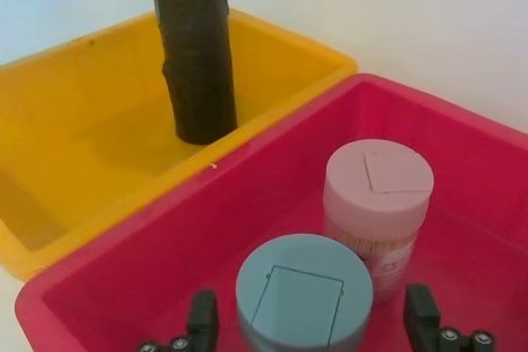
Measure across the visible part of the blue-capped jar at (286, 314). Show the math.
Actual span ≈ 4.6 cm
Endpoints: (238, 317), (369, 311)
Span in pixels = √((369 − 238)² + (317 − 311)²) = 131 px
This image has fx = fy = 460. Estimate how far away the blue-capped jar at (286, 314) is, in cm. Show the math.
Depth = focal length × actual span / span in pixels = 460 × 4.6 / 131 = 16.2 cm
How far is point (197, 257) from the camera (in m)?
0.247
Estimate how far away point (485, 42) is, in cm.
34.7
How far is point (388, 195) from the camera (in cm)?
20.3
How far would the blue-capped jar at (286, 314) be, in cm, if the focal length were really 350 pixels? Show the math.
Depth = focal length × actual span / span in pixels = 350 × 4.6 / 131 = 12.3 cm
